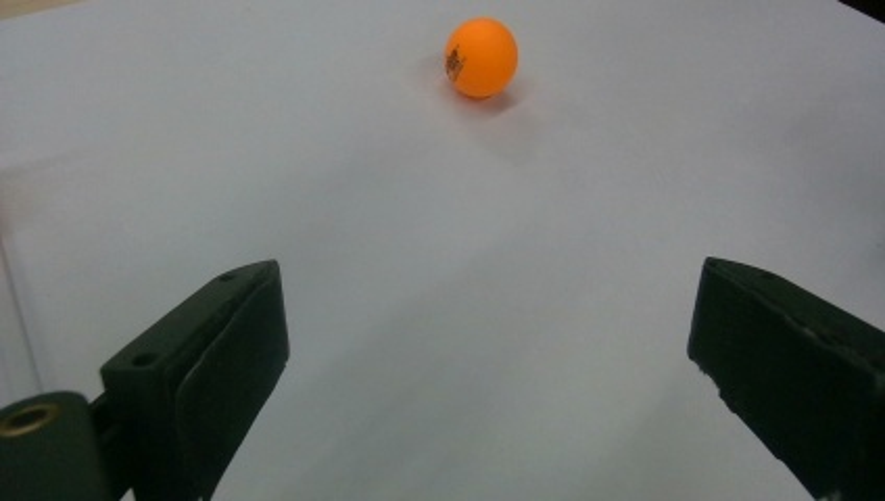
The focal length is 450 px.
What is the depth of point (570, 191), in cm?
22.9
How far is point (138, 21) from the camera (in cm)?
26.2
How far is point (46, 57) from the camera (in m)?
0.24
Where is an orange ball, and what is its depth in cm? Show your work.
Pixel: (481, 46)
Edge pixels: (445, 57), (516, 57)
Size in pixels = 516 − 445 = 71 px
Physical size ≈ 3.7 cm
Depth = focal length × physical size / size in pixels = 450 × 3.7 / 71 = 23.5 cm
